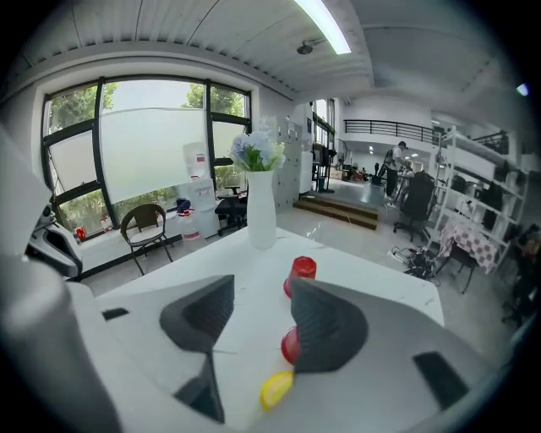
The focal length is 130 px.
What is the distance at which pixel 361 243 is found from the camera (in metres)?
1.606

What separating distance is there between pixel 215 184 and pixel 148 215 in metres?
1.259

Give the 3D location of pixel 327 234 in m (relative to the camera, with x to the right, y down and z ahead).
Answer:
(0.995, 0.280, 1.868)

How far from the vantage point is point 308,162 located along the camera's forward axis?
9.505 feet

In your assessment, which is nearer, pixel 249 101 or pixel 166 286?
pixel 166 286

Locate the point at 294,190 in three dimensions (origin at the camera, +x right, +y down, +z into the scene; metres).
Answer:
(0.688, -0.589, 2.799)

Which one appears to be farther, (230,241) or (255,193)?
(230,241)

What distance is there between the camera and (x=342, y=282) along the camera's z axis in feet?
0.870

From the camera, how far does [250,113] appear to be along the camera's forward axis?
2.227 meters

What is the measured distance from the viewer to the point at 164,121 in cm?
136.2

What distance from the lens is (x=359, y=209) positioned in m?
2.253

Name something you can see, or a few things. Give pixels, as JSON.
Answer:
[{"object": "yellow cup", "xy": [276, 390]}]

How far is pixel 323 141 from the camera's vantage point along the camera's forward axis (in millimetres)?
4483

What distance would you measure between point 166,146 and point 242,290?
2.296 m

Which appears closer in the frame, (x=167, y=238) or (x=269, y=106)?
(x=167, y=238)

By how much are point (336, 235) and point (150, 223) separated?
2614mm

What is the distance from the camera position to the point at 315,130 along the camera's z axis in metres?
3.936

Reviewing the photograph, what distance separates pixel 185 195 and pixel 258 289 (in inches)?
91.03
